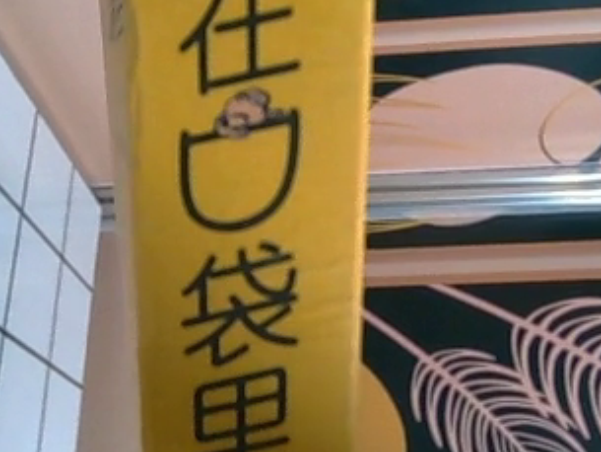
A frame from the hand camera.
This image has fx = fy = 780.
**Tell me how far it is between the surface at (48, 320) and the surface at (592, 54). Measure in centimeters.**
52.0 cm

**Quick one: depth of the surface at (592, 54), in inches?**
26.6 in

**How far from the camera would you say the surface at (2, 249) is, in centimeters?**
57.9 cm

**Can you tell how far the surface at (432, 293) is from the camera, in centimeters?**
84.5 cm

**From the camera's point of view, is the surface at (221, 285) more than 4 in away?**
No

